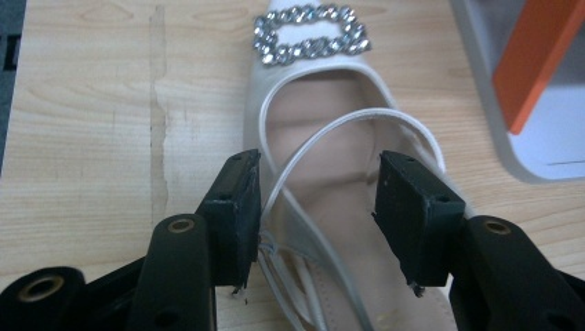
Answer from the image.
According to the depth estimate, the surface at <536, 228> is 17.7 centimetres from the camera.
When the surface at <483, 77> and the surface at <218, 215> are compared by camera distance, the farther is the surface at <483, 77>.
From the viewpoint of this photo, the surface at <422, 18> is 21.3 centimetres away.
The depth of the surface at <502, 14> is 20.9 centimetres.
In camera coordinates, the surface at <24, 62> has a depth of 17.7 centimetres.
